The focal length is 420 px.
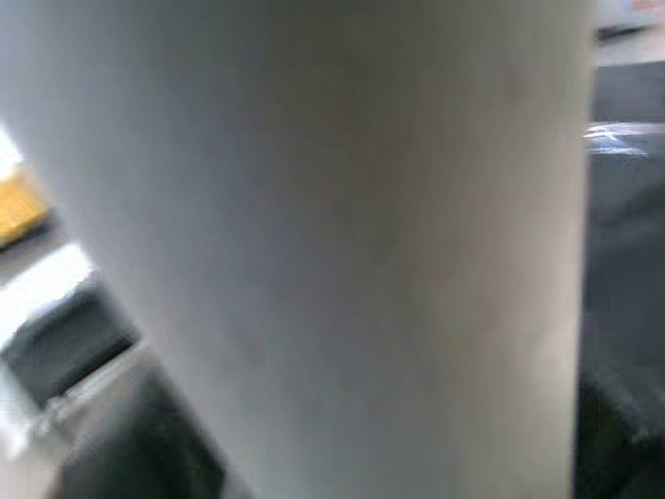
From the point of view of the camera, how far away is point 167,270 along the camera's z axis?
4.3 centimetres

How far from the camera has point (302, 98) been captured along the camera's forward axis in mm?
32

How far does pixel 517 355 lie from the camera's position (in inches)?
2.14

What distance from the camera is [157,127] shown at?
0.04 metres

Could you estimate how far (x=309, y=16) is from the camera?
3.0 centimetres

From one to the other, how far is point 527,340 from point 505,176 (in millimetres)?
26

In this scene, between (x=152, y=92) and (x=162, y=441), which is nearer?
(x=152, y=92)

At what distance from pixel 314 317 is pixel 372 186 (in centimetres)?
1.5

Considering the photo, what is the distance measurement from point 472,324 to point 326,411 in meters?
0.02

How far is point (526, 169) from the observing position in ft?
0.13

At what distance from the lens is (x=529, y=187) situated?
4.1 cm

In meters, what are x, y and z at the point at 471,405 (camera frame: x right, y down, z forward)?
(0.016, 0.019, 0.050)

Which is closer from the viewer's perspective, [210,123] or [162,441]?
[210,123]

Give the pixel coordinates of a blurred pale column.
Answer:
[344, 238]

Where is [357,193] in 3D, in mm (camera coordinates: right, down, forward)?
(2, -4, 35)

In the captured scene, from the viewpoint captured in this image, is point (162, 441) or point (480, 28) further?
point (162, 441)

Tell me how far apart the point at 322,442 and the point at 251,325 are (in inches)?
0.70

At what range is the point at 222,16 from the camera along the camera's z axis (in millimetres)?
31
